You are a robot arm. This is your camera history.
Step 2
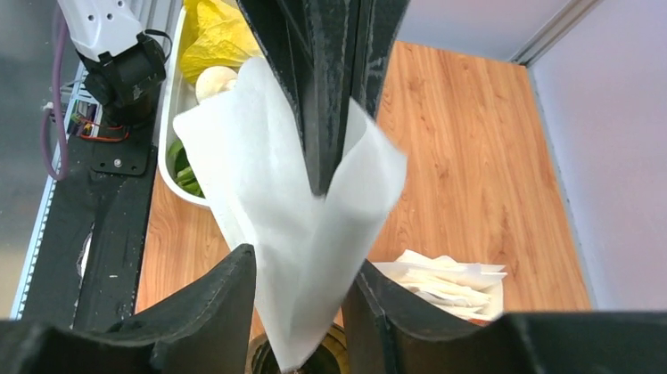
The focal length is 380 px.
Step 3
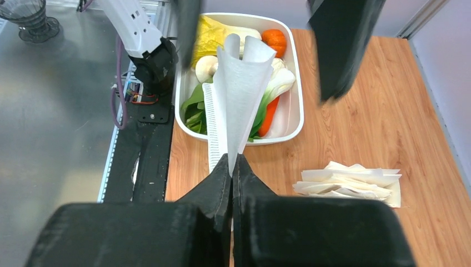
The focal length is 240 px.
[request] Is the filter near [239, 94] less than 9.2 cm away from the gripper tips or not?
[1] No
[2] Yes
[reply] 2
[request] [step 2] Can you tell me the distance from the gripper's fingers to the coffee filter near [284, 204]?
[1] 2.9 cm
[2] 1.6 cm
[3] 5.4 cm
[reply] 1
